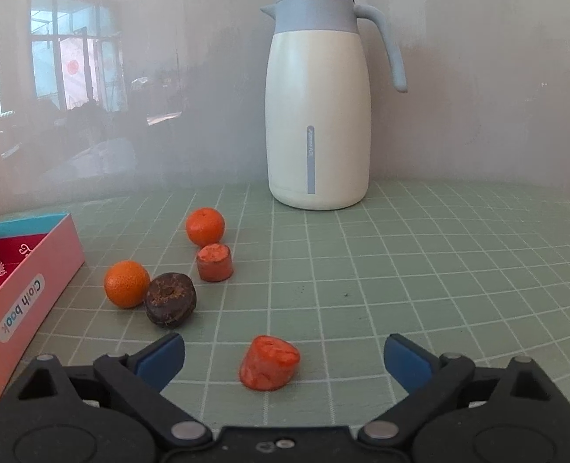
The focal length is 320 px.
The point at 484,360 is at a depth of 17.8cm.
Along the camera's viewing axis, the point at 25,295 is 20.3cm out.
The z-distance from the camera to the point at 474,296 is 23.7cm.
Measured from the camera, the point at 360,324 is 22.2cm away.
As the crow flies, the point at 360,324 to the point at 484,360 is 9.4cm.
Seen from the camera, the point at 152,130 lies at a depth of 46.8cm.
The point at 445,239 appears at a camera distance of 32.0cm.
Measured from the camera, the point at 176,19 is 39.1cm away.
